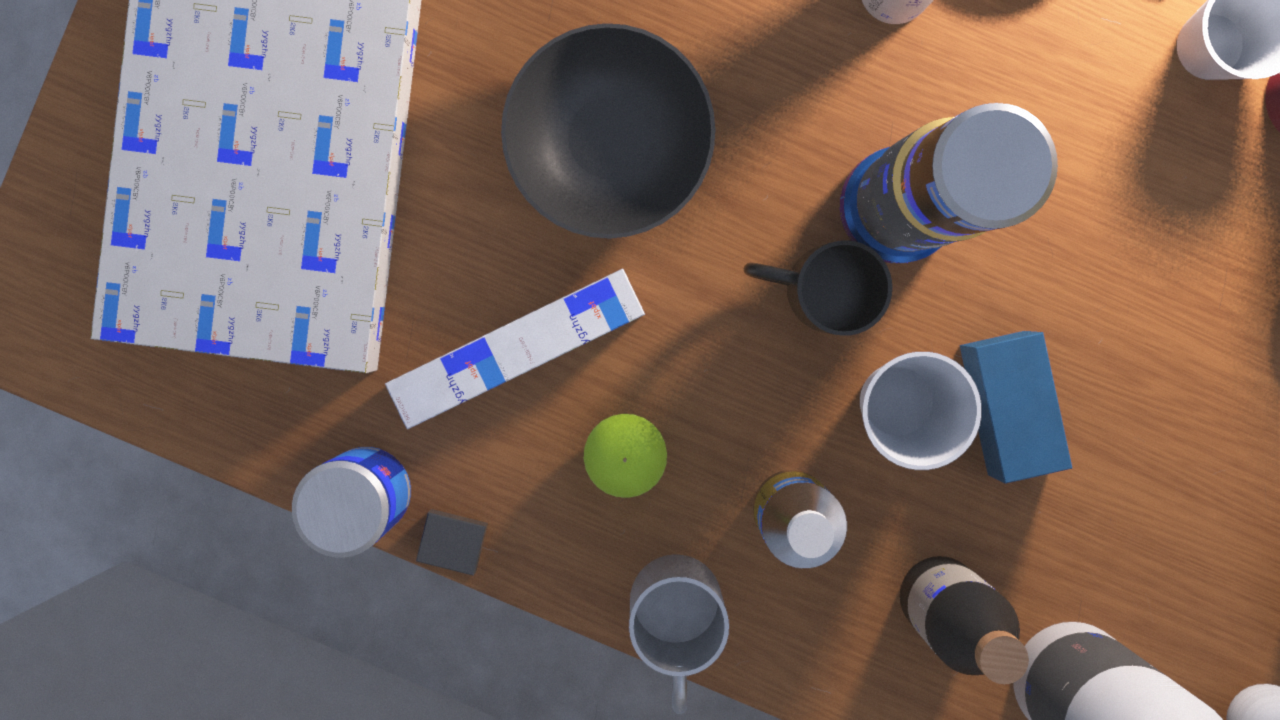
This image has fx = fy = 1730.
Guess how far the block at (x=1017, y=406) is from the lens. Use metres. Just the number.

1.23

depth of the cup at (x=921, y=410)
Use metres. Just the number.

1.29

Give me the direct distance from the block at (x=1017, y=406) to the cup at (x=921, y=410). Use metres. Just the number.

0.08

